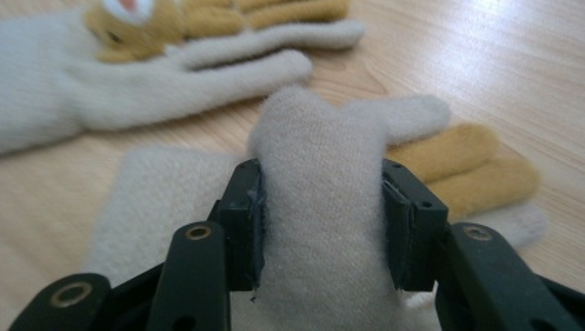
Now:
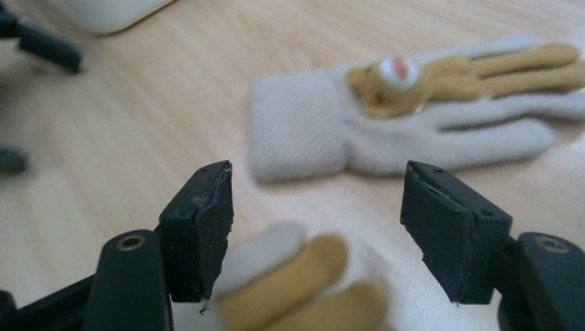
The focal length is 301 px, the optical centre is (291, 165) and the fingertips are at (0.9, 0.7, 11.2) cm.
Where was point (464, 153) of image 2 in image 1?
[213, 92]
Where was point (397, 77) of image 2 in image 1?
[124, 10]
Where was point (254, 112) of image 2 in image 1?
out of view
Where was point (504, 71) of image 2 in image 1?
[267, 2]
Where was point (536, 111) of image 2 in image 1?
[294, 40]
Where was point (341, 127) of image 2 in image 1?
[60, 78]
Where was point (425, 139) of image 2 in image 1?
[171, 82]
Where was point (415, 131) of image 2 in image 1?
[159, 74]
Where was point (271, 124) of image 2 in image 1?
out of view
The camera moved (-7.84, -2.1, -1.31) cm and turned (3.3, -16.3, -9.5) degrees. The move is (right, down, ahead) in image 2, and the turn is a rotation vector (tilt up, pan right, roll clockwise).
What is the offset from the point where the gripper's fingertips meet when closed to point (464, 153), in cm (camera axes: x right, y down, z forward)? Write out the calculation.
Same point in image 1: (213, 92)
Lens distortion: small
Without the rotation = (213, 92) rotated by (-3.3, 16.3, 9.5) degrees = (311, 107)
Parallax in x = 311 - 464 = -153 px
Pixels from centre = 311 - 291 = 20 px
Depth = (focal length · move right - pixels from centre · move ahead) / parallax = (301 · (-7.84) - 20 · (-1.31)) / (-153) = (-2359.84 - (-26.2)) / (-153) = -2333.64 / (-153) = 15.3 cm
Right of the camera = (x - centre x) · depth / focal length = (464 - 291) · 15.3 / 301 = 8.8 cm
Down from the camera = (y - centre y) · depth / focal length = (153 - 165) · 15.3 / 301 = -0.6 cm
Offset = (right, down, depth) - fingertips = (8.8, -0.6, 15.3) - (0.9, 0.7, 11.2) = (7.9, -1.3, 4.1) cm
Between the fingers? no
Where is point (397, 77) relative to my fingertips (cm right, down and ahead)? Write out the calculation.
Same point in image 1: (124, 10)
Lens distortion: small
Without the rotation = (124, 10) rotated by (-3.3, 16.3, 9.5) degrees = (248, 29)
Parallax in x = 248 - 397 = -149 px
Pixels from centre = 248 - 291 = -43 px
Depth = (focal length · move right - pixels from centre · move ahead) / parallax = (301 · (-7.84) - (-43) · (-1.31)) / (-149) = (-2359.84 - 56.33) / (-149) = -2416.17 / (-149) = 16.2 cm
Right of the camera = (x - centre x) · depth / focal length = (397 - 291) · 16.2 / 301 = 5.7 cm
Down from the camera = (y - centre y) · depth / focal length = (77 - 165) · 16.2 / 301 = -4.7 cm
Offset = (right, down, depth) - fingertips = (5.7, -4.7, 16.2) - (0.9, 0.7, 11.2) = (4.8, -5.4, 5.0) cm
Between the fingers? no
